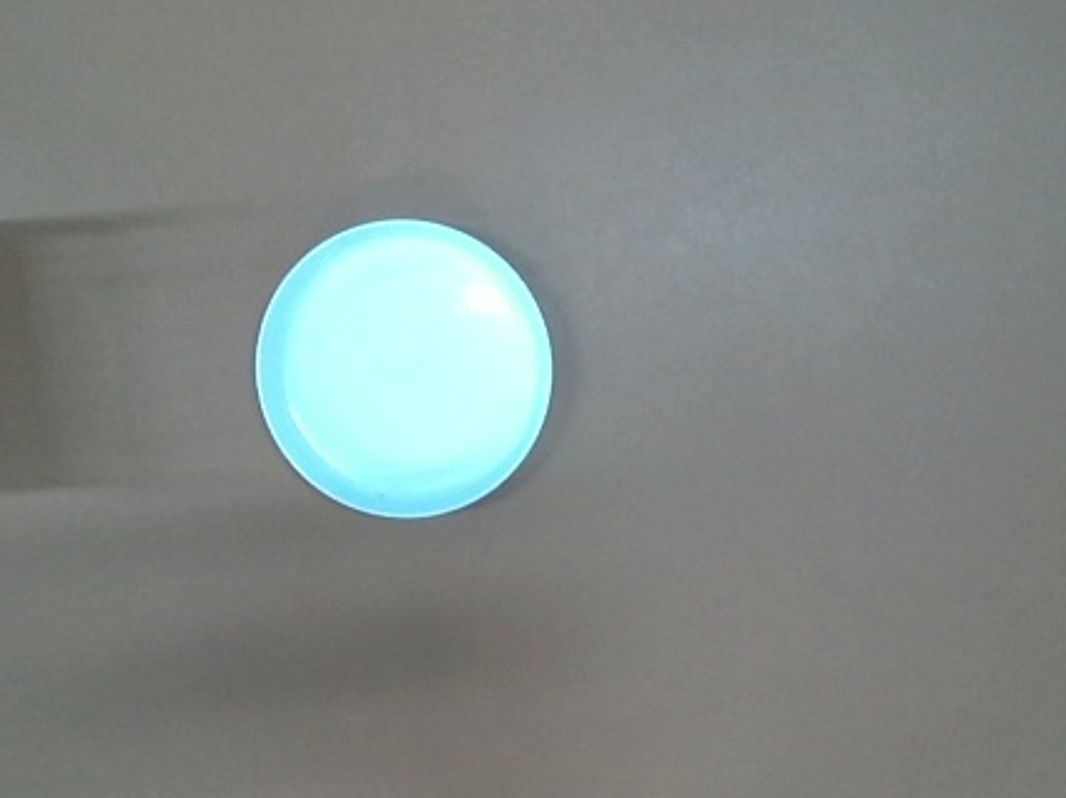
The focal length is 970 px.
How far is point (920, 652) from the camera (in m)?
0.638
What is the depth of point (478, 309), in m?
0.608
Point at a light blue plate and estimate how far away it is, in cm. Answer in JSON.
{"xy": [406, 349], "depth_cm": 61.3}
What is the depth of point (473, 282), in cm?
60.6
